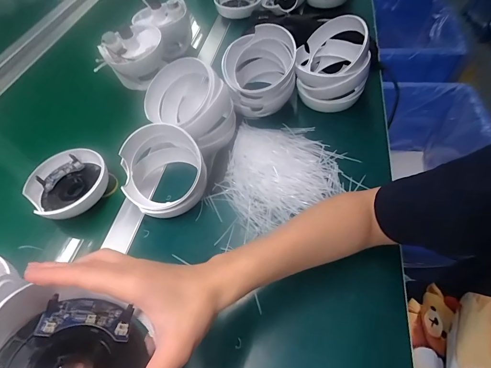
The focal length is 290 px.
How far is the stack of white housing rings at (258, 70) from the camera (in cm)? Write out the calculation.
Edges: (259, 24), (259, 117)
True span ≈ 16.4 cm
Span in pixels = 117 - 24 = 93 px
Distance = focal length × true span / span in pixels = 290 × 16.4 / 93 = 51.1 cm
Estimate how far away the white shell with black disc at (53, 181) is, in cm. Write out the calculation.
Edges: (24, 184), (107, 184)
True span ≈ 13.1 cm
Span in pixels = 107 - 24 = 83 px
Distance = focal length × true span / span in pixels = 290 × 13.1 / 83 = 45.8 cm
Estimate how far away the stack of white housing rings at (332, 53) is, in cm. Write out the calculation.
Edges: (334, 17), (334, 112)
True span ≈ 16.5 cm
Span in pixels = 112 - 17 = 95 px
Distance = focal length × true span / span in pixels = 290 × 16.5 / 95 = 50.4 cm
